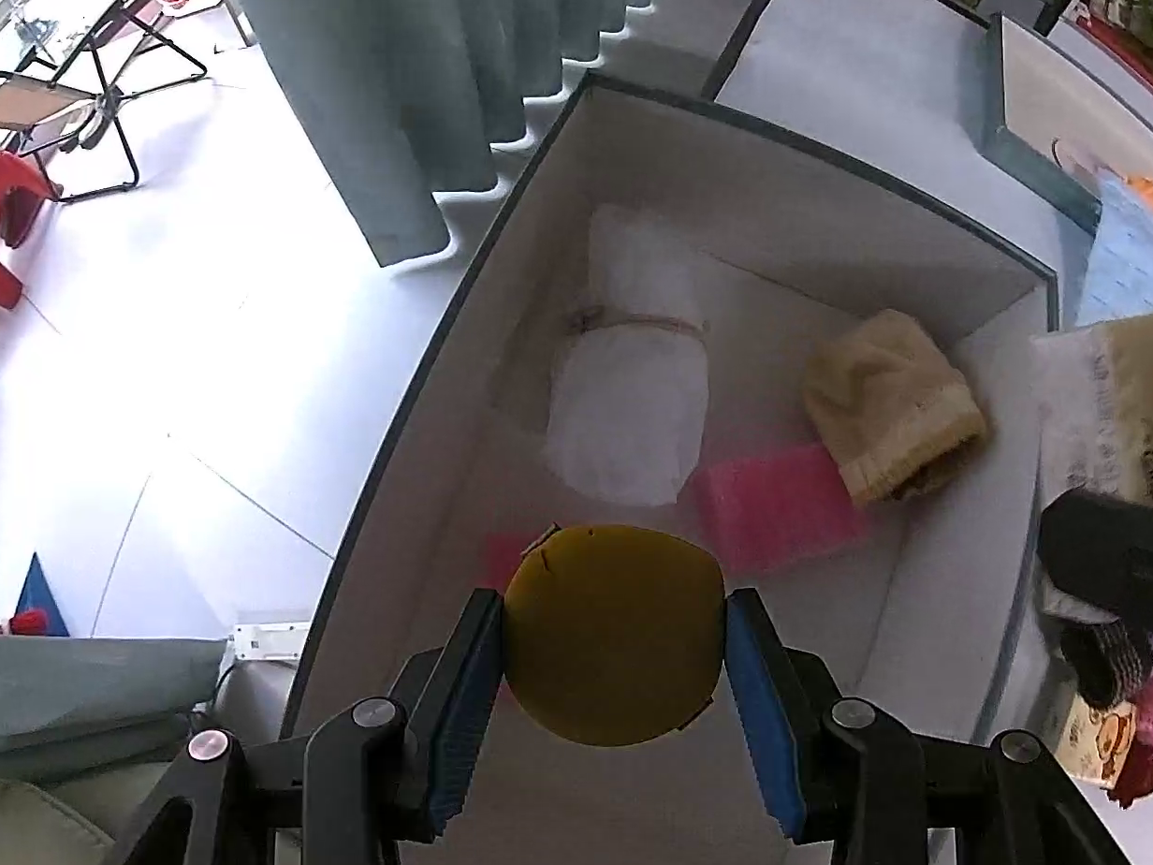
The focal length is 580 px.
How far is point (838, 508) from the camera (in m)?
0.220
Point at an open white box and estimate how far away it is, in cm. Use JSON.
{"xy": [386, 471], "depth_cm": 14.9}
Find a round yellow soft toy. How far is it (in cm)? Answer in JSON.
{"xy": [615, 635], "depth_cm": 10.7}
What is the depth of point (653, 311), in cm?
20.8
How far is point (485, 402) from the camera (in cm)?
22.7
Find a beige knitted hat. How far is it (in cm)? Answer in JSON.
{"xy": [891, 401], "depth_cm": 20.9}
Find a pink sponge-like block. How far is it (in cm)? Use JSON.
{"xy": [783, 504], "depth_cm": 21.9}
